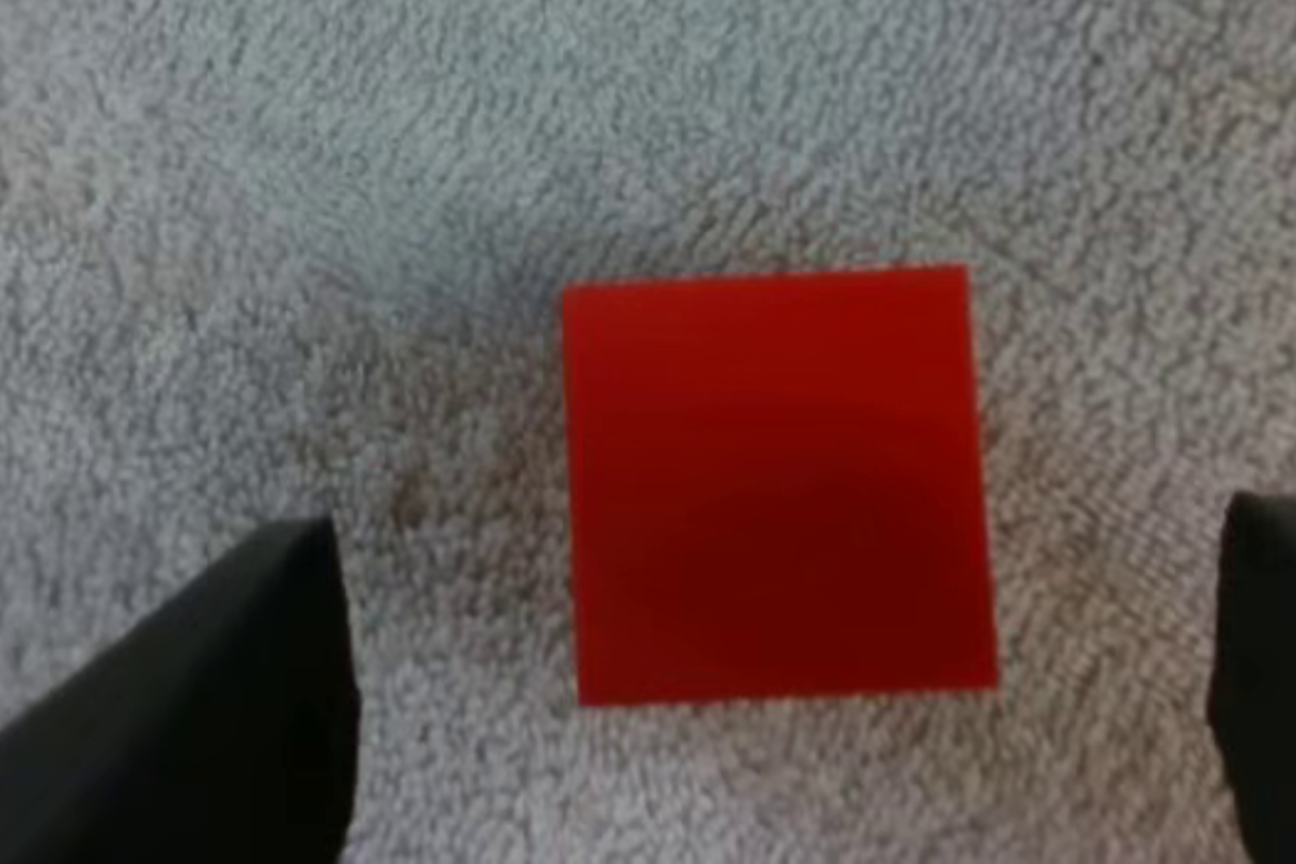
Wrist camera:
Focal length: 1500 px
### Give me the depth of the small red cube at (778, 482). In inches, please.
around 5.4 inches

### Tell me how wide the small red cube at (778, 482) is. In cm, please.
around 3.8 centimeters

